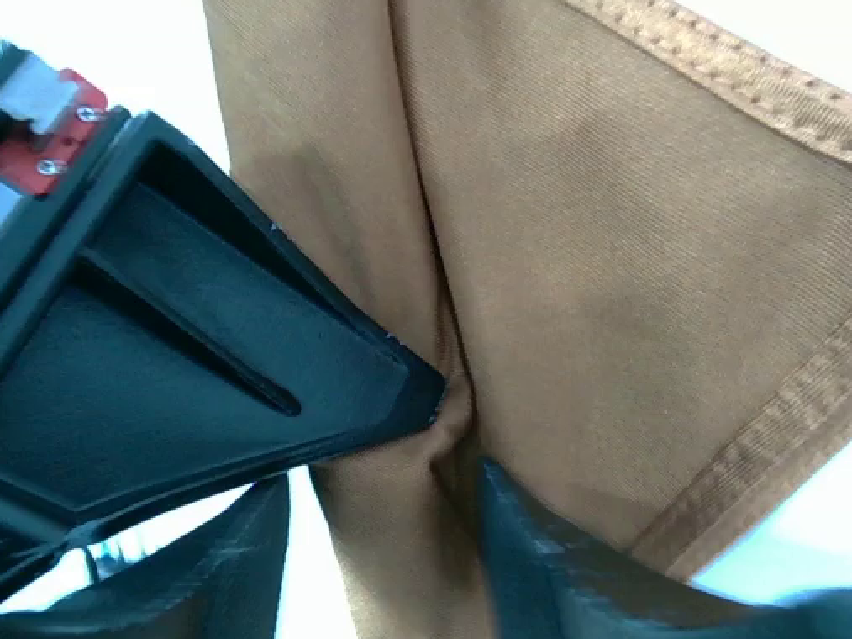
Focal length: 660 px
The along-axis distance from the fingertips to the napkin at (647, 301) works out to 0.2 inches.
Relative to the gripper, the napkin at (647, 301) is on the right.
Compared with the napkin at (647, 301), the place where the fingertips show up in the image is lower.
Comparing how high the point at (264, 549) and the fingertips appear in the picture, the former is lower.
